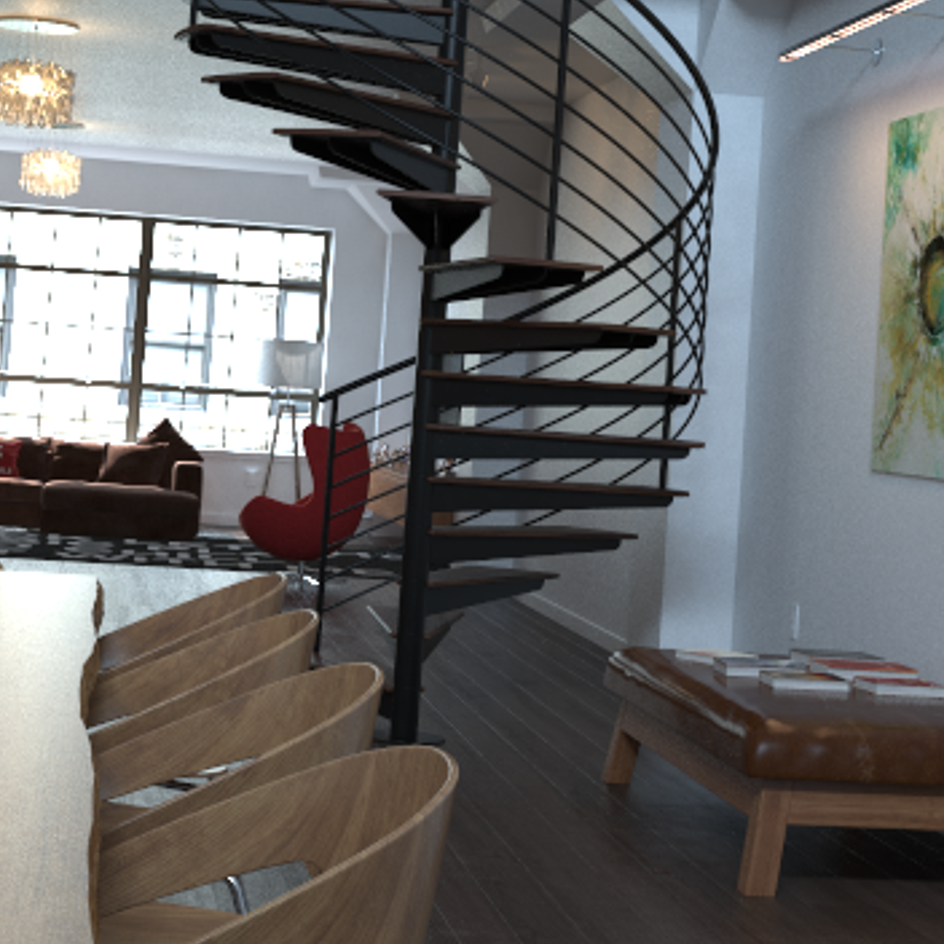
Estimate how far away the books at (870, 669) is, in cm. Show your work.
Edges: (810, 666), (914, 668)
Physical size ≈ 31.5 cm
Size in pixels = √((914 − 810)² + (668 − 666)²) = 104 px
Focal length ≈ 2380 px
Distance = focal length × physical size ÷ size in pixels = 2380 × 31.5 ÷ 104 = 720.9 cm
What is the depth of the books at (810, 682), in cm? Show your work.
Edges: (760, 680), (849, 686)
Physical size ≈ 25.9 cm
Size in pixels = √((849 − 760)² + (686 − 680)²) = 89 px
Distance = focal length × physical size ÷ size in pixels = 2380 × 25.9 ÷ 89 = 692.6 cm
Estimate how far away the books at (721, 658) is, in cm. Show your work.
Edges: (674, 654), (761, 658)
Physical size ≈ 27.4 cm
Size in pixels = √((761 − 674)² + (658 − 654)²) = 87 px
Distance = focal length × physical size ÷ size in pixels = 2380 × 27.4 ÷ 87 = 749.6 cm
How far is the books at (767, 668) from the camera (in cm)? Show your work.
Edges: (713, 665), (809, 672)
Physical size ≈ 29.0 cm
Size in pixels = √((809 − 713)² + (672 − 665)²) = 96 px
Distance = focal length × physical size ÷ size in pixels = 2380 × 29.0 ÷ 96 = 719.0 cm
